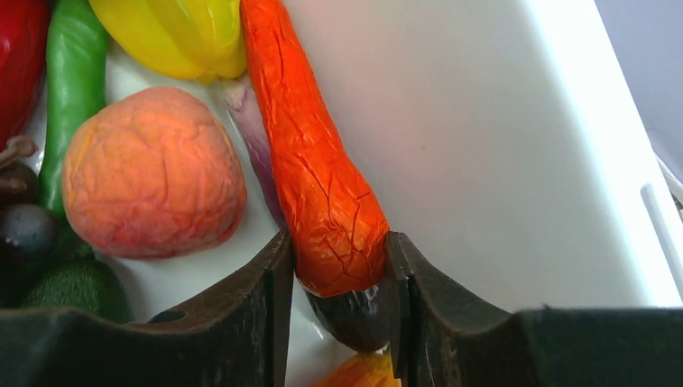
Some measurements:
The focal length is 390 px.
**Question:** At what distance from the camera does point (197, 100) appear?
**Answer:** 15.9 cm

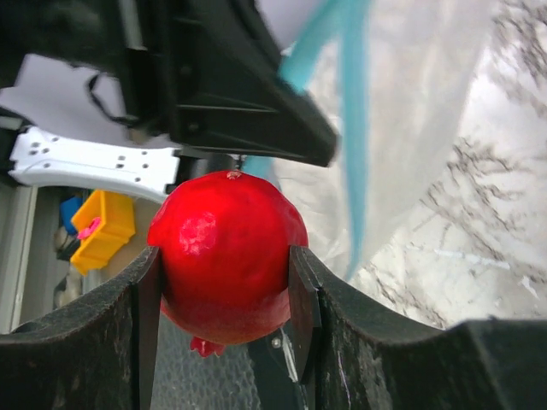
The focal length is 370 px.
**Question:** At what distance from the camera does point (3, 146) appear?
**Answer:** 40.8 cm

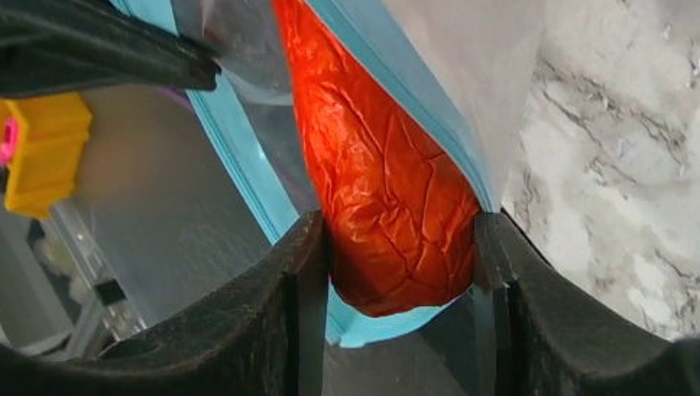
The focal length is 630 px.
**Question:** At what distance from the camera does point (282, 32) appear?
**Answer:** 14.9 cm

